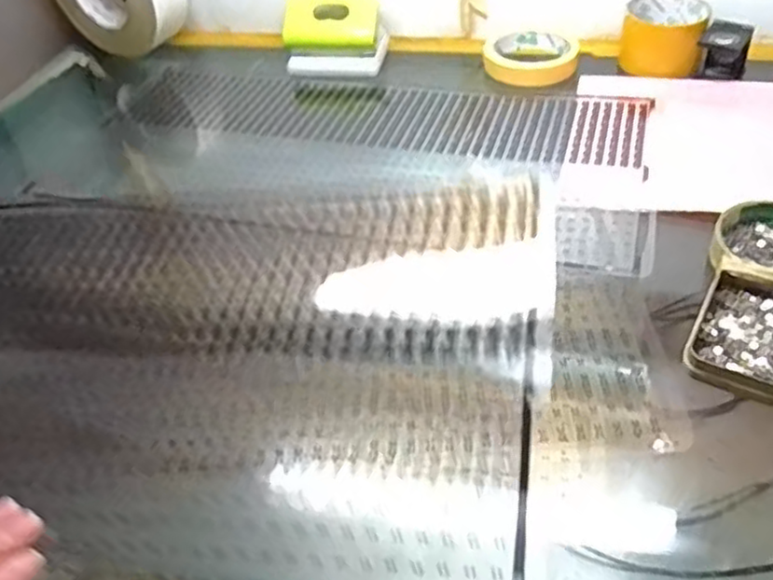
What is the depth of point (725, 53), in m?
0.636
